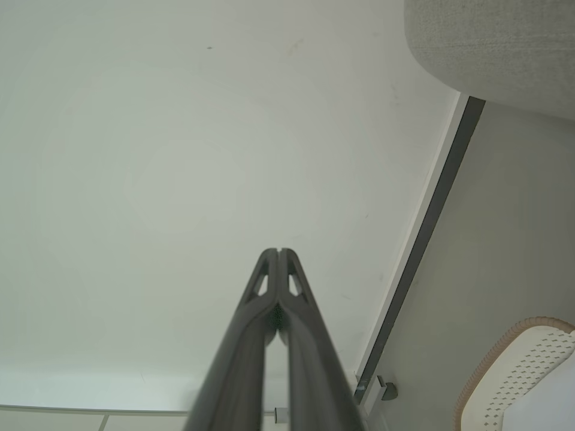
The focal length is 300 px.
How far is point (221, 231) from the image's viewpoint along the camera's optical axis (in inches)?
29.52

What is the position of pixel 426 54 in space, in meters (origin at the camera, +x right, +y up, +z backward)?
(0.157, 0.182, -0.342)

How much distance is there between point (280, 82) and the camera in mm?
605

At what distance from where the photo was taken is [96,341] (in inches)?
35.16

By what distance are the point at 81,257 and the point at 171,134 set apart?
42.9cm

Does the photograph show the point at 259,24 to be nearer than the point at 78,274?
Yes

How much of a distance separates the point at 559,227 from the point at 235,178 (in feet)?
2.028

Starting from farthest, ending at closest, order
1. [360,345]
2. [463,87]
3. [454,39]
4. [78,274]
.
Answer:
1. [360,345]
2. [78,274]
3. [463,87]
4. [454,39]

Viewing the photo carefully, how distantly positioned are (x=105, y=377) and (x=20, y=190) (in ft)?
2.336

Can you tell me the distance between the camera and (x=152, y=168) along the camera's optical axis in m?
0.664

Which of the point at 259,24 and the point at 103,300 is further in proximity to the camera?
the point at 103,300

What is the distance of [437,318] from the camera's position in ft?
2.457

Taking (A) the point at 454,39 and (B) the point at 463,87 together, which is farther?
(B) the point at 463,87

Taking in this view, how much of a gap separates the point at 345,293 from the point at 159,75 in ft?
2.375

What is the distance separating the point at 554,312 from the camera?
46.1 centimetres

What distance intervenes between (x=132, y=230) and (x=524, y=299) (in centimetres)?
86.2

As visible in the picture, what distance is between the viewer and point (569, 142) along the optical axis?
467 millimetres

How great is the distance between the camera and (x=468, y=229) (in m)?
0.678

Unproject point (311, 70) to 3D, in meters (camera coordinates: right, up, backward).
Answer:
(0.046, 0.285, -0.600)

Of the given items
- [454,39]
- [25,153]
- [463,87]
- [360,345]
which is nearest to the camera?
[454,39]

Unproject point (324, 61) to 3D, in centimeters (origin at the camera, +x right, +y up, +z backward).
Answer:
(7.1, 30.1, -59.5)

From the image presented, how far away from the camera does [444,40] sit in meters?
0.293

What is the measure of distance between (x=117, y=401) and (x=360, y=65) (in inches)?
53.73
